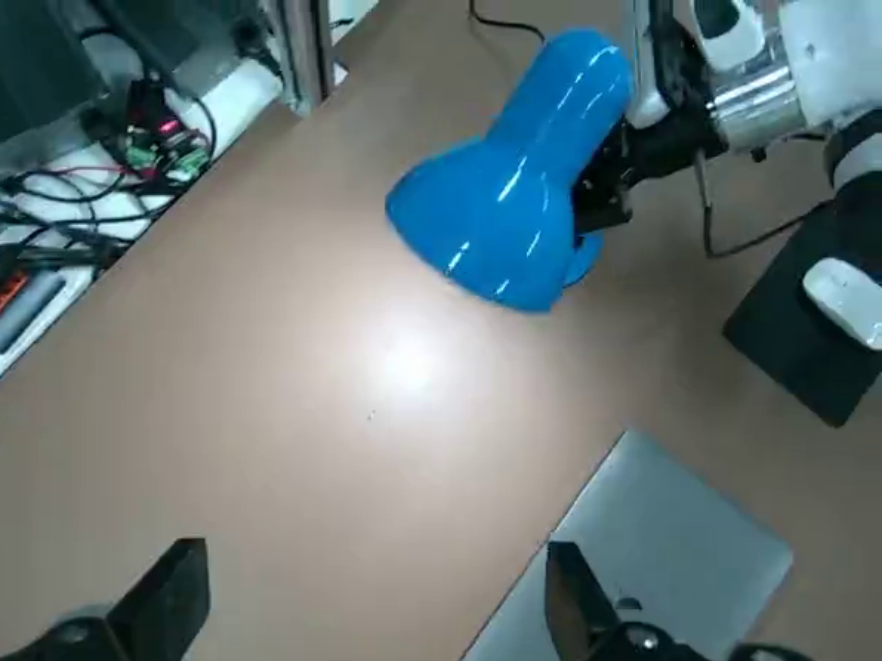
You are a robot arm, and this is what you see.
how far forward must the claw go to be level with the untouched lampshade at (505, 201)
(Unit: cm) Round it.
Looks like 14 cm.
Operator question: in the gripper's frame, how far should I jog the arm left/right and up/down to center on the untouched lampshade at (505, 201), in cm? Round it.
It's 5 cm to the right and 11 cm up in the gripper's frame.
